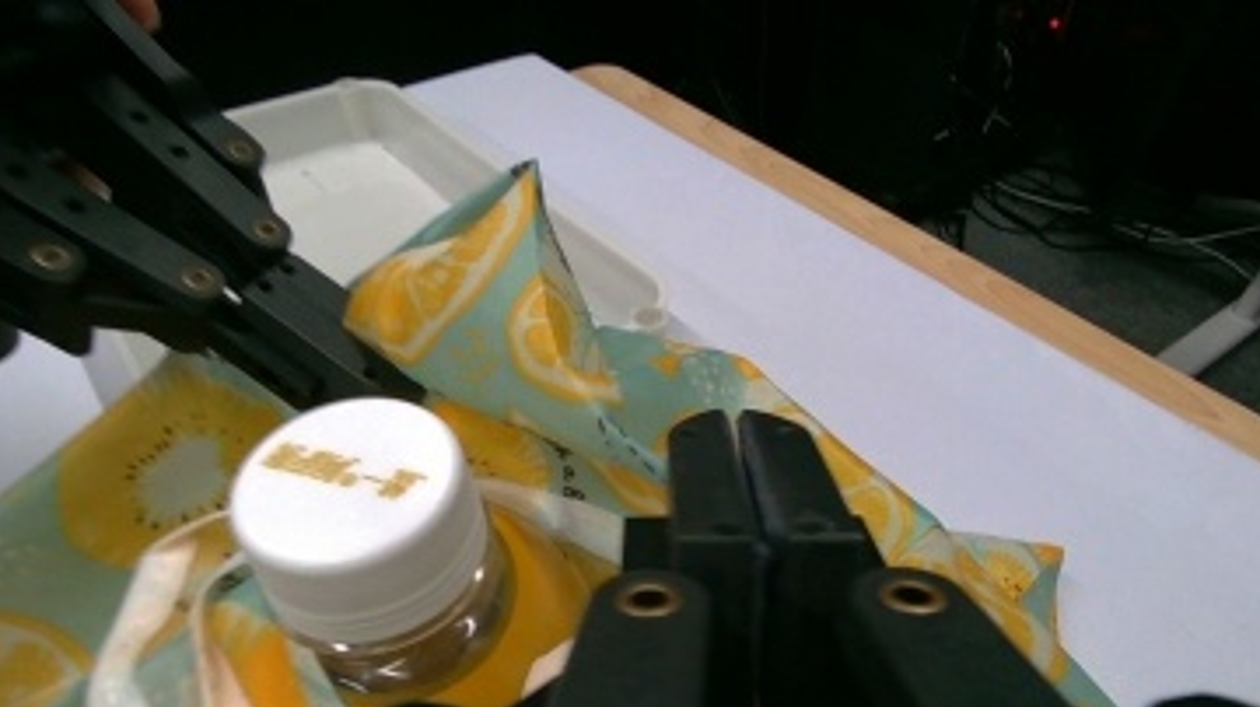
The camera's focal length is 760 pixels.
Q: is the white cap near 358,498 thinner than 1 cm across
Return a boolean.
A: False
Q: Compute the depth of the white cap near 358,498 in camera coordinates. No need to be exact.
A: 10 cm
